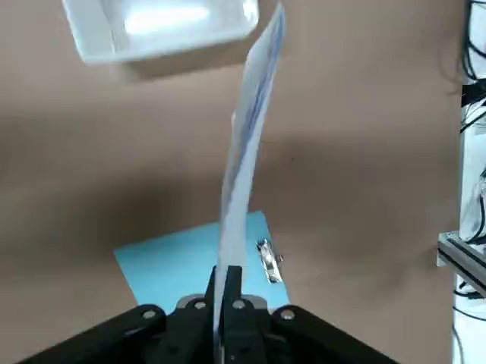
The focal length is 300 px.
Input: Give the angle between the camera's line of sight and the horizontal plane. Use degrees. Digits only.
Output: 73
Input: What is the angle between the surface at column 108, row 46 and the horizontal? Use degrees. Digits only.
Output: 85
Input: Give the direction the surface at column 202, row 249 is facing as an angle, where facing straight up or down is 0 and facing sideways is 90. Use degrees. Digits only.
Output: 0
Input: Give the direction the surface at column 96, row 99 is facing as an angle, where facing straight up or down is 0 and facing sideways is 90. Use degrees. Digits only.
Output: 0
